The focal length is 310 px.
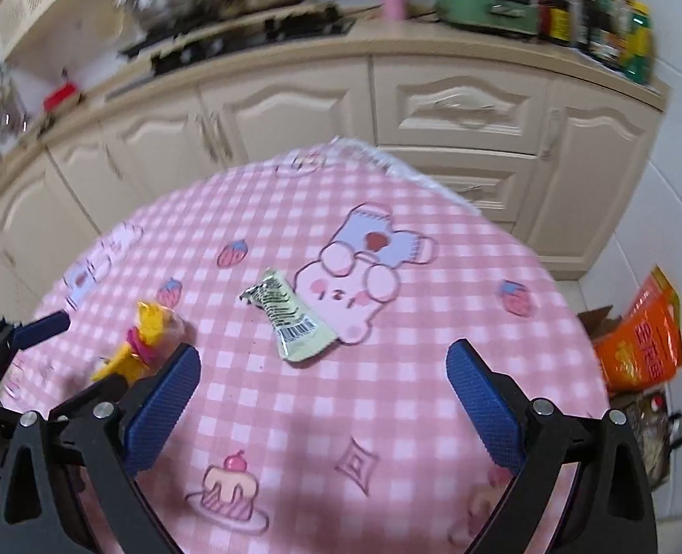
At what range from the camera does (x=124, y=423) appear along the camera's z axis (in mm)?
61

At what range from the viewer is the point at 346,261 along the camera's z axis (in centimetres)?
24.0

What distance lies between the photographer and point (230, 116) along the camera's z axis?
636 mm

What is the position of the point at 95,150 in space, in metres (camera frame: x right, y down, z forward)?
(-0.816, -0.411, 0.723)

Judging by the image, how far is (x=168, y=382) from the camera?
84mm

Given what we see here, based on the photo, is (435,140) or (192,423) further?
(435,140)

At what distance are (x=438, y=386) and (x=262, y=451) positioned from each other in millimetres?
111

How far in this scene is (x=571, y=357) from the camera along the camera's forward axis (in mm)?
164

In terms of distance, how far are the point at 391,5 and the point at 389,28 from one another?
246 mm

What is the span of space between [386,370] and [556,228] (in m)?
0.891

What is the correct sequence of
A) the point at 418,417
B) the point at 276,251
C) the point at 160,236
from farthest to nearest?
the point at 160,236, the point at 276,251, the point at 418,417

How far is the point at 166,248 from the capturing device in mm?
276

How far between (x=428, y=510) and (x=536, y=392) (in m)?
0.096

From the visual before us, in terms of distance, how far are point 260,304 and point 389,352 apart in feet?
0.315

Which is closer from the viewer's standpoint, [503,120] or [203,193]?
[203,193]

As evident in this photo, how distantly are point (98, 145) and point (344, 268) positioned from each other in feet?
3.310

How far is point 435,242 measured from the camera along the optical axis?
0.791 ft

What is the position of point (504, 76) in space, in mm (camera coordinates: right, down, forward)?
(351, -408, 477)

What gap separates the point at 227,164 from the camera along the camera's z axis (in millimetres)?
752

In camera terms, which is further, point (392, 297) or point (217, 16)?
point (217, 16)

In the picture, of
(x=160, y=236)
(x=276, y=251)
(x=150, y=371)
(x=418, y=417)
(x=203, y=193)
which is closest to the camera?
(x=418, y=417)

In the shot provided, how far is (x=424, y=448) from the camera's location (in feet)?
0.495

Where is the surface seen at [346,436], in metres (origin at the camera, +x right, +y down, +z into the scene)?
(0.004, 0.092, 0.161)
